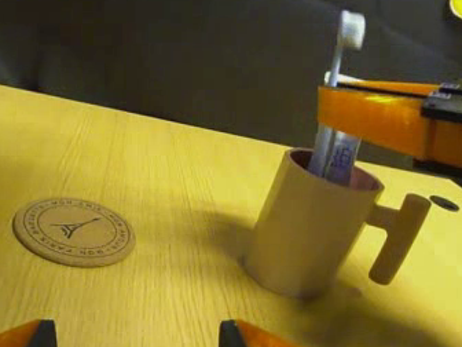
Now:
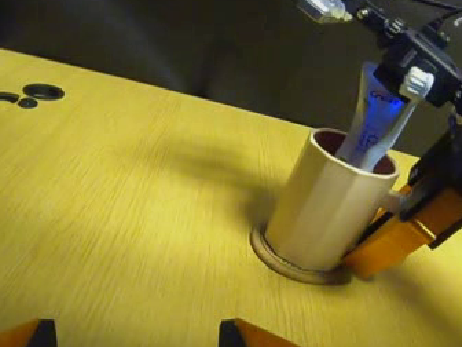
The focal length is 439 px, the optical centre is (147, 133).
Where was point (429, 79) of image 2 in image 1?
moved
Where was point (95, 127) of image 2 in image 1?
out of view
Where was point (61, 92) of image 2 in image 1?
out of view
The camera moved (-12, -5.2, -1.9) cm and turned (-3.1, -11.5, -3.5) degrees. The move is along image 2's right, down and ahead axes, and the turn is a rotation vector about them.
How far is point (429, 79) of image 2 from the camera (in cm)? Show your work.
In image 1: it moved, so can't triangulate
Depth by eye ≈ 23.7 cm
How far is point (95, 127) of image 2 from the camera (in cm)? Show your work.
In image 1: out of view, so can't triangulate
Depth by eye ≈ 47.7 cm
